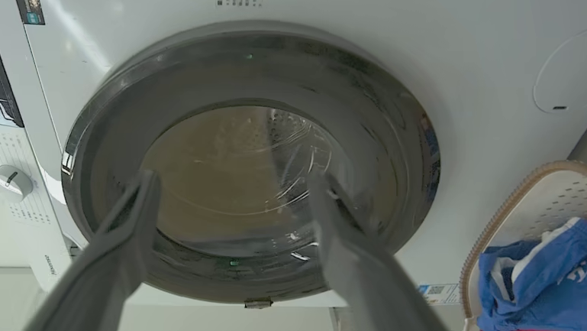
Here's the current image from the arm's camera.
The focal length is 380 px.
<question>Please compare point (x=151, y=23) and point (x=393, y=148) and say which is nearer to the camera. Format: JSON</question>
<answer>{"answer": "point (x=151, y=23)"}</answer>
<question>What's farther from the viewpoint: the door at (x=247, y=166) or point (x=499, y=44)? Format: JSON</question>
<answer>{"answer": "door at (x=247, y=166)"}</answer>
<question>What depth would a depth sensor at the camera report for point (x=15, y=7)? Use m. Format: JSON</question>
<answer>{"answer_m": 0.335}</answer>
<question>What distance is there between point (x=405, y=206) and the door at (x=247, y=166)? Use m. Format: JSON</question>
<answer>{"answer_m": 0.221}</answer>
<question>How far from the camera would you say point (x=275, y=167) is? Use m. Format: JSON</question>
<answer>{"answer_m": 0.568}</answer>
